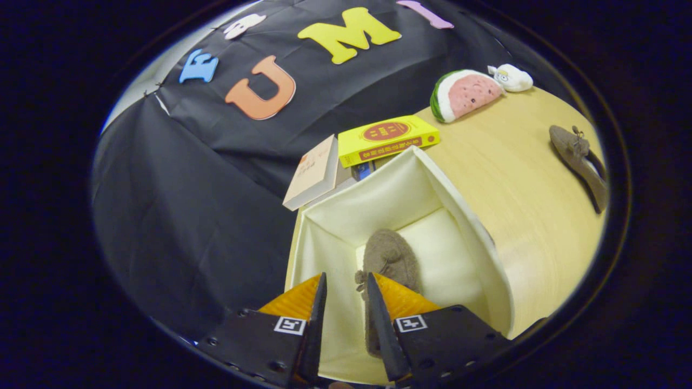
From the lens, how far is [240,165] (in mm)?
783

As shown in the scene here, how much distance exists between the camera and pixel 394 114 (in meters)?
0.662

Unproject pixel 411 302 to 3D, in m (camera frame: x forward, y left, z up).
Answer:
(0.089, -0.040, -0.079)

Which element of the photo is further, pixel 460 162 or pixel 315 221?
pixel 460 162

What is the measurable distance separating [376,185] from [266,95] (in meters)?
0.728

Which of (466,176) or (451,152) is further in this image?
(451,152)

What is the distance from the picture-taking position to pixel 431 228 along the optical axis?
0.256 meters

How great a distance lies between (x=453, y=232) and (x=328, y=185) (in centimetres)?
30.4

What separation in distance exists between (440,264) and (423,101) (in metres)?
0.741

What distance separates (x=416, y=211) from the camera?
26.3cm

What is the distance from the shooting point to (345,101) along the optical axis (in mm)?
623

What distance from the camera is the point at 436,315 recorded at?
0.202 feet

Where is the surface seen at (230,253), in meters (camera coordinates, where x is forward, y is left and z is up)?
(0.639, 0.575, -0.305)

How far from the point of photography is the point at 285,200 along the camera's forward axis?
50.0cm

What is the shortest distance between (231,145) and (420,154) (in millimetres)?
895

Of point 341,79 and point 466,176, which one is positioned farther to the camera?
point 341,79

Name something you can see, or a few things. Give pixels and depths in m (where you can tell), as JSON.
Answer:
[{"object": "watermelon-slice plush", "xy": [467, 94], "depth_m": 0.319}, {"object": "storage box", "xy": [465, 227]}, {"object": "brown fuzzy shoe", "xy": [390, 260]}, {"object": "booth wall", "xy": [184, 216]}, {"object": "small white plush toy", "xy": [512, 77]}, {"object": "pale wood-grain table", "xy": [530, 183]}]

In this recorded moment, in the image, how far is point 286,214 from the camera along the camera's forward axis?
951mm
